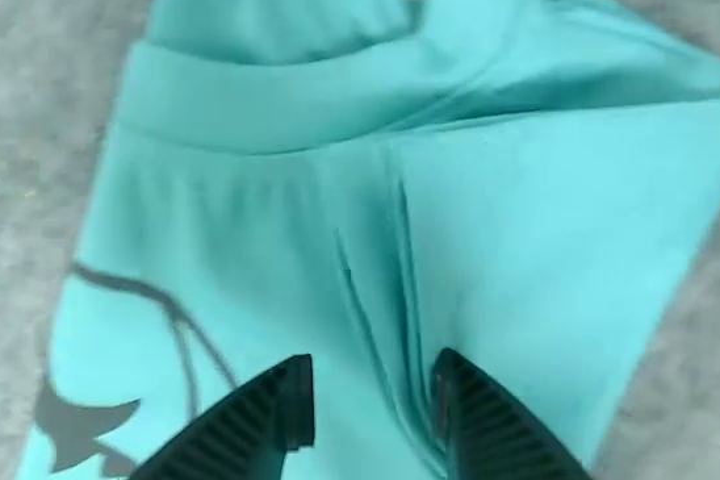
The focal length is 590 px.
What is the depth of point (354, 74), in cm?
13.0
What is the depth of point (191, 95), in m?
0.140
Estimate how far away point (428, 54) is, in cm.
12.7
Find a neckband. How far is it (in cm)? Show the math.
Pixel: (313, 91)
Edge pixels: (124, 124), (515, 13)
Apparent size = √((515 − 124)² + (124 − 13)²) = 406 px
Physical size ≈ 9.7 cm
Distance from the camera = focal length × physical size ÷ apparent size = 590 × 9.7 ÷ 406 = 14.1 cm
